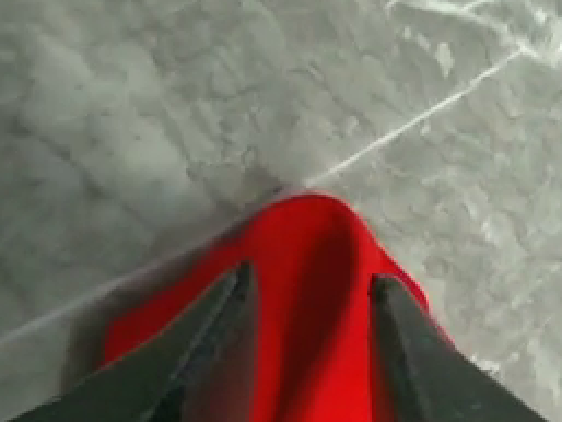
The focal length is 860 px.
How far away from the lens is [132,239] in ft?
0.57

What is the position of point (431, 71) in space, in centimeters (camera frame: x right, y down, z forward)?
(3.8, -3.5, 21.4)

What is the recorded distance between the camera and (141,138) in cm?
16.7

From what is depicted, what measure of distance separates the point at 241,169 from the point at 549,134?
0.376 ft

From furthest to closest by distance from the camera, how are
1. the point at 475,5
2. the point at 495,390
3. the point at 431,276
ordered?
the point at 431,276 → the point at 475,5 → the point at 495,390

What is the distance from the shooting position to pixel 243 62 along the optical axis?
0.18m

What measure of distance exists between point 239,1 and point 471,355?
0.14 metres

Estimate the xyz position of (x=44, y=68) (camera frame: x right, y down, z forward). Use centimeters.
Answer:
(-4.1, -2.5, 15.2)

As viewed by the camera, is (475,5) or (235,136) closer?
(235,136)

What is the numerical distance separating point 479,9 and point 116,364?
153mm

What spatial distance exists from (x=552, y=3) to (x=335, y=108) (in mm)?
84

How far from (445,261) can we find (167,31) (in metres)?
0.11

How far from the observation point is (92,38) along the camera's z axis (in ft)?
0.51

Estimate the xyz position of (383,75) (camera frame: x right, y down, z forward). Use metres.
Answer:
(0.025, -0.033, 0.204)

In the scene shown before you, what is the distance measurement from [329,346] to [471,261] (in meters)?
0.07

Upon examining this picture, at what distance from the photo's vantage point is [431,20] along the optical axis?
0.21 m

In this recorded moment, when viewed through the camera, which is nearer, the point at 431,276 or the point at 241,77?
the point at 241,77

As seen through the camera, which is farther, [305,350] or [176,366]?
[305,350]

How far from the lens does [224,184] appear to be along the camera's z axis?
183 mm

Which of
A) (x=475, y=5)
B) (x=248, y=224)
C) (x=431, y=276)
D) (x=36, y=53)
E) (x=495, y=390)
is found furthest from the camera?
(x=431, y=276)

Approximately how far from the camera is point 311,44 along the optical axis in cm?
18.7

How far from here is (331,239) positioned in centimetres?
19.5

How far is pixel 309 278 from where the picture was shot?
194mm
